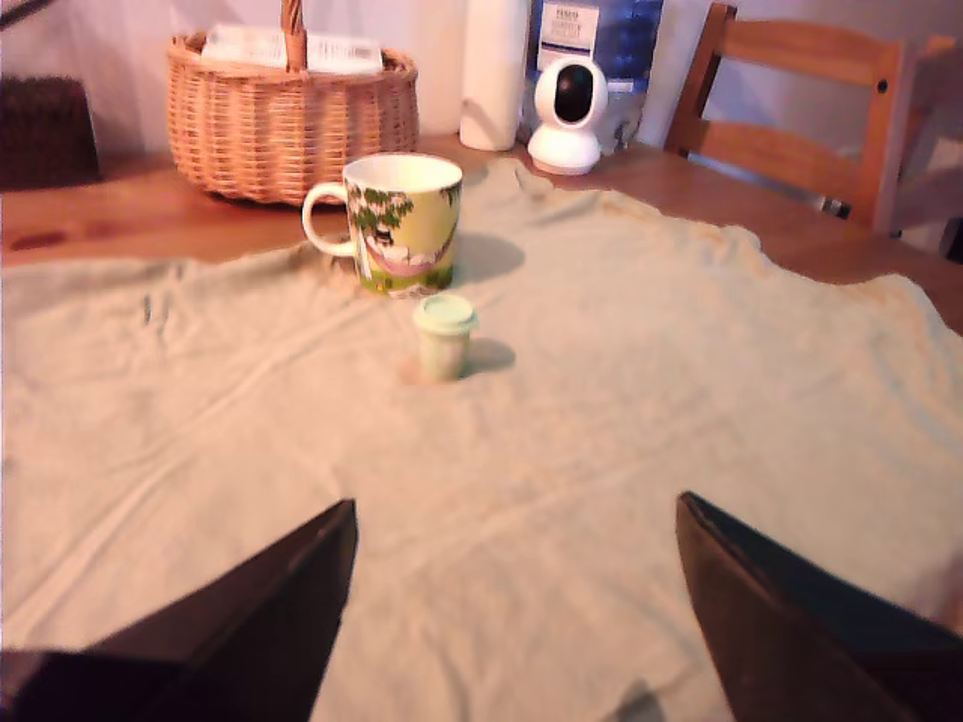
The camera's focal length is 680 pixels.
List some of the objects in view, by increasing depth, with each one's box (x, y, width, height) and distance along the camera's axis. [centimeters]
1. beige tablecloth: [3, 161, 960, 561]; 33.9 cm
2. small pale green cup: [414, 293, 64, 89]; 36.9 cm
3. patterned mug: [302, 153, 160, 145]; 43.8 cm
4. wicker basket: [169, 0, 249, 205]; 55.0 cm
5. dark brown box: [0, 77, 99, 114]; 59.0 cm
6. wooden chair: [665, 3, 248, 227]; 73.0 cm
7. white security camera: [528, 57, 80, 119]; 73.7 cm
8. white cylinder: [459, 0, 72, 150]; 76.5 cm
9. wooden chair: [891, 38, 72, 215]; 78.5 cm

